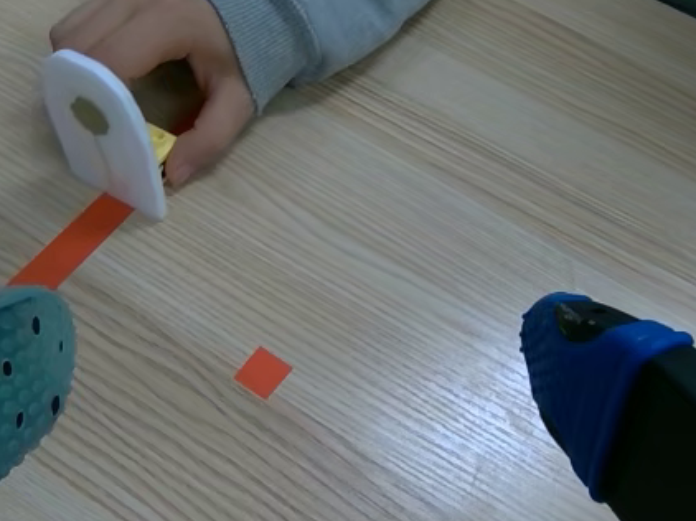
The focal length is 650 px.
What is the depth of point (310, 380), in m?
0.305
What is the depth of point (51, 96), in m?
0.297
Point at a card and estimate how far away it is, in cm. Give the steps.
Location: (103, 127)
Edges: (69, 50), (136, 209)
Apparent size = sqrt((136 - 69)^2 + (209 - 50)^2) = 173 px
Actual size ≈ 8.5 cm
Distance = focal length * actual size / apparent size = 650 * 8.5 / 173 = 31.9 cm
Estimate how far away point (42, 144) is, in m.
0.348
